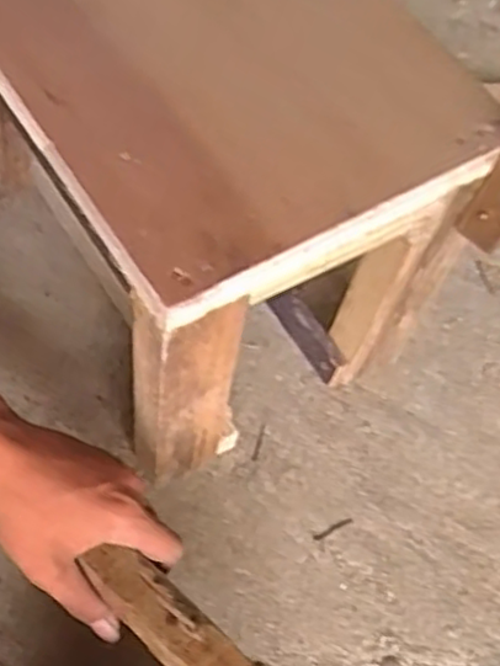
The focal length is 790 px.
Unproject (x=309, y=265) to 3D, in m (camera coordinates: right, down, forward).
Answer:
(0.028, -0.032, 0.429)

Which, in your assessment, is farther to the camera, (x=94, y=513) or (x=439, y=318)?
(x=439, y=318)

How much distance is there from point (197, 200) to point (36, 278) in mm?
266

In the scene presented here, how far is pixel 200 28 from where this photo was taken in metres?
0.500

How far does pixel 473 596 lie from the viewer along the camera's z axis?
0.544 meters

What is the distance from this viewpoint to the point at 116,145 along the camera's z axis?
1.406ft

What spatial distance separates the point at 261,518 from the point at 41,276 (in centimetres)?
26.5

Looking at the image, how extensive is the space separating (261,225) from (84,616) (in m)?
0.230

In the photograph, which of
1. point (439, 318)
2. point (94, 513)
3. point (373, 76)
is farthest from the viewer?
point (439, 318)

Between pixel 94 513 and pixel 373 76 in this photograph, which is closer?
pixel 94 513

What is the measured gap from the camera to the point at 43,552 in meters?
0.400

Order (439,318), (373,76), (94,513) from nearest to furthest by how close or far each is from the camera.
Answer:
1. (94,513)
2. (373,76)
3. (439,318)

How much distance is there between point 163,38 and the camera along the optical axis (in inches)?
19.32

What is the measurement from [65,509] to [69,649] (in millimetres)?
142

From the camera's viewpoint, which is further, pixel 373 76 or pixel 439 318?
pixel 439 318

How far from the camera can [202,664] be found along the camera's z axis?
38.8 centimetres

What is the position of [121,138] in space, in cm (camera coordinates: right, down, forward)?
(-6.9, -9.8, 43.1)

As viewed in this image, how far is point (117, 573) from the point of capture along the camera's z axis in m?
0.418

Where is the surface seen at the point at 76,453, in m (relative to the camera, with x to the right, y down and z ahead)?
(-0.094, 0.065, 0.419)

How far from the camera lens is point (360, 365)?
602 millimetres

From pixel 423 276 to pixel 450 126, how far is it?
3.83 inches

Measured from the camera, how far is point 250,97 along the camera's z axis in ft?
1.538

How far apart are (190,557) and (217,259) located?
23.2cm
